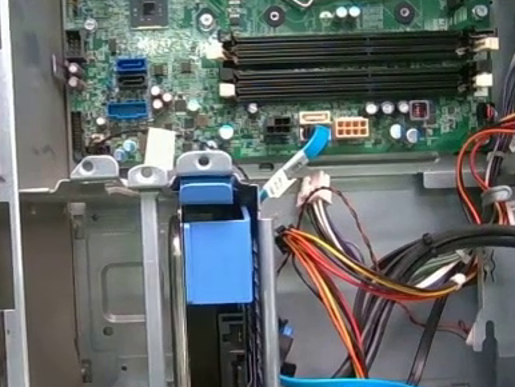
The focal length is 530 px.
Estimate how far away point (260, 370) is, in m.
0.181
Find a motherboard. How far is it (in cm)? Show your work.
Pixel: (234, 26)
Edges: (65, 33), (488, 30)
Span in the image = sqrt((488 - 65)^2 + (33 - 30)^2) = 423 px
Physical span: about 24.3 cm
Depth = focal length * physical span / span in the image = 530 * 24.3 / 423 = 30.4 cm
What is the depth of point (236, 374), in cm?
17.7
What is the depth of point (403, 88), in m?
0.306
